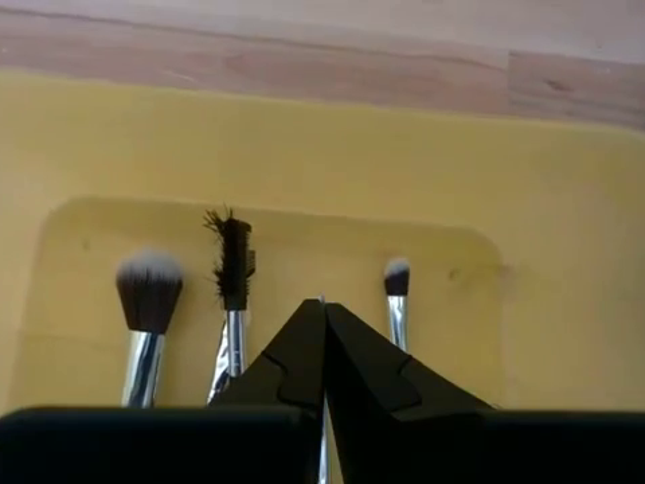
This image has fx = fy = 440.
Question: Estimate depth: the dark bristly brush at [233, 269].
A. 303 mm
B. 68 mm
C. 143 mm
D. 32 mm
Answer: C

Question: How far from the dark bristly brush at [233, 269] is the spot at [108, 295]?
A. 26 mm
B. 47 mm
C. 15 mm
D. 84 mm
Answer: B

Question: From the viewpoint of this shot, is the small brush at [395, 285] under 200 mm away?
A. Yes
B. No
Answer: A

Question: What is the depth value of the white-tipped brush at [147, 299]?
A. 139 mm
B. 273 mm
C. 536 mm
Answer: A

Question: Distance from camera to the spot at [614, 237]: does it exceed 400 mm?
A. Yes
B. No
Answer: B

Question: What distance separates the white-tipped brush at [147, 299] from the small brush at [395, 285]?
A. 143 mm
B. 85 mm
Answer: B

